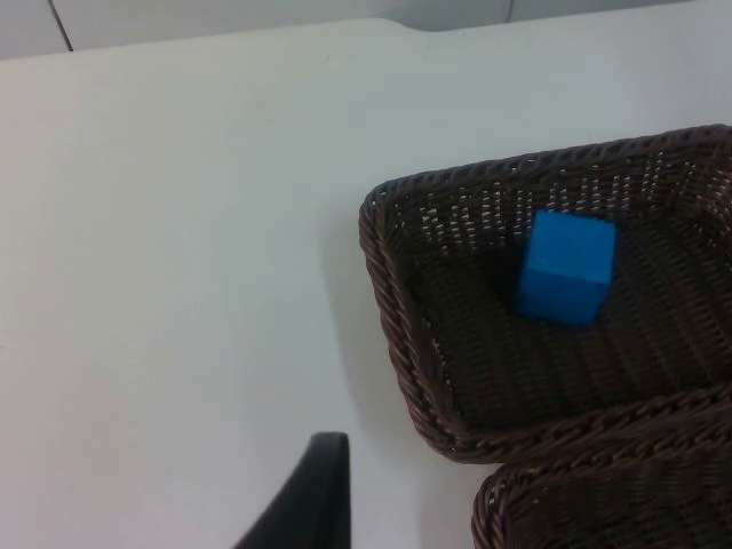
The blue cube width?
0.051 m

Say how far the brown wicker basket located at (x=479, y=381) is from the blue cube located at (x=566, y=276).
0.084 m

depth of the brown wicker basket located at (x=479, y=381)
0.441 m

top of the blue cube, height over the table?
0.070 m

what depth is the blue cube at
0.420 m

